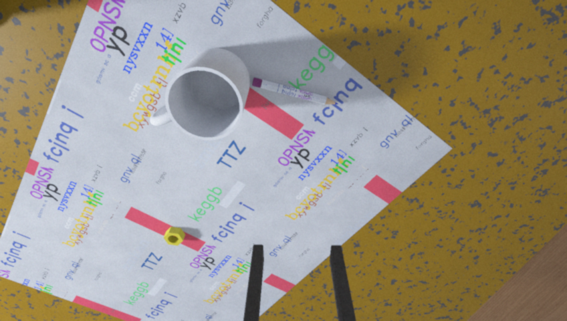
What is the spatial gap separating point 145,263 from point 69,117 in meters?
0.27

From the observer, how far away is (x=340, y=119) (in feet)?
1.28

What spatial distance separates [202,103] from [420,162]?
299mm

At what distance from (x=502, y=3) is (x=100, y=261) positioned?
66.1cm

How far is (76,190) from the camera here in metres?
0.44

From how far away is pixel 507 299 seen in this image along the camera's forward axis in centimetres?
168.8

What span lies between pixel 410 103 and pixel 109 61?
0.36 metres

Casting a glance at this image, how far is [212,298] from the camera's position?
22.52 inches

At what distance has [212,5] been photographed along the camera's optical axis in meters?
0.32

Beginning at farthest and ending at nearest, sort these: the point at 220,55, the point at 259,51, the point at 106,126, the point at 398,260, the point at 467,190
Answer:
1. the point at 398,260
2. the point at 467,190
3. the point at 106,126
4. the point at 259,51
5. the point at 220,55

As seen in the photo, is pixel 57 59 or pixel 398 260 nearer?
pixel 57 59

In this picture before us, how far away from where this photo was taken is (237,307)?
586 mm

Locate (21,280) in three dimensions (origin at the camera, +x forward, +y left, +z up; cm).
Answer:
(54.0, 45.9, -21.0)

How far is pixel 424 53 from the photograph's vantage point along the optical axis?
350 millimetres

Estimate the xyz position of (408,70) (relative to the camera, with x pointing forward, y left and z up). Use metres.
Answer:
(0.360, -0.145, 0.105)

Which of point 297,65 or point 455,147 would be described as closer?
point 297,65

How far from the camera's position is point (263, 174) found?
1.418 ft
